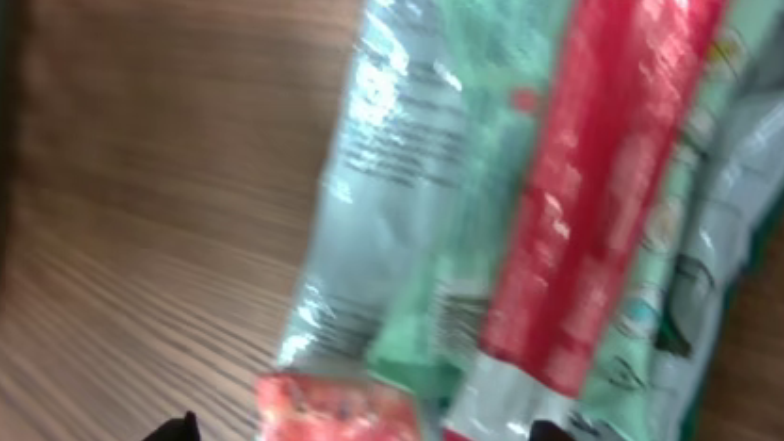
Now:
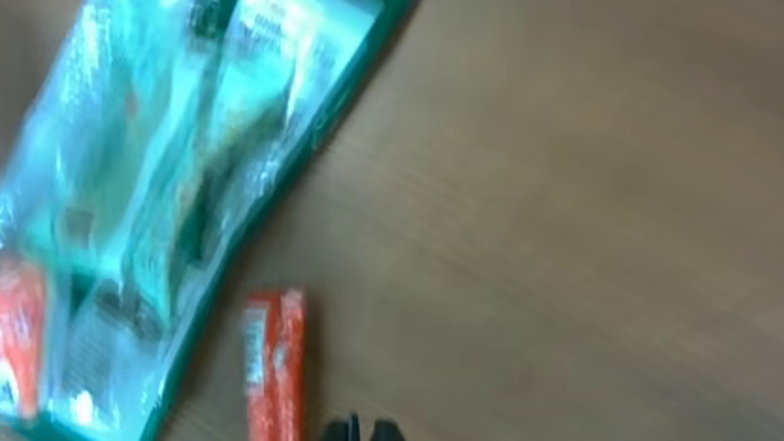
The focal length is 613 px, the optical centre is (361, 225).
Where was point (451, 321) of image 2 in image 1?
out of view
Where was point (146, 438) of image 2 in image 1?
out of view
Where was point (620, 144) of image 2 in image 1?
out of view
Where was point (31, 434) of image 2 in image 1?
out of view
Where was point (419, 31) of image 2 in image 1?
out of view
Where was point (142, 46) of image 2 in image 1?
out of view
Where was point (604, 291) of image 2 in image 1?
out of view
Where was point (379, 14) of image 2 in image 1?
out of view
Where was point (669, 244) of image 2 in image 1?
out of view
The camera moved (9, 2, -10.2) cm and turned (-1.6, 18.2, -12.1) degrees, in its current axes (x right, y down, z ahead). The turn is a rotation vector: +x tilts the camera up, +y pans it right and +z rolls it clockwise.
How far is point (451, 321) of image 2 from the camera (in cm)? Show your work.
Match in image 1: out of view, so can't triangulate
Depth ≈ 26.1 cm
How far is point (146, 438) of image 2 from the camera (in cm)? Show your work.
Match in image 1: out of view, so can't triangulate
Depth ≈ 28.5 cm
